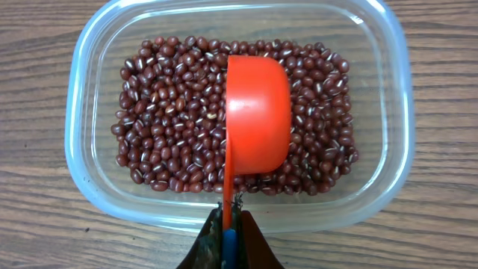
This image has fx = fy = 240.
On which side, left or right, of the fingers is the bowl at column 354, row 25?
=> The answer is right.
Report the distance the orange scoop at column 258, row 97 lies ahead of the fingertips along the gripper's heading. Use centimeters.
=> Roughly 2.3 cm ahead of the tips.
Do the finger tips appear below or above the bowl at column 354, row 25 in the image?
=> In the image, the finger tips are below the bowl at column 354, row 25.
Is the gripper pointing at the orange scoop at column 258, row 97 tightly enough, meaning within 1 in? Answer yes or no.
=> no
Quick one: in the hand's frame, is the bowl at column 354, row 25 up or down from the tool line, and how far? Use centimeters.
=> Shift 7.0 cm up.
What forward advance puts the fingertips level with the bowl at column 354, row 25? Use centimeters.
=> The bowl at column 354, row 25: 12.7 cm.
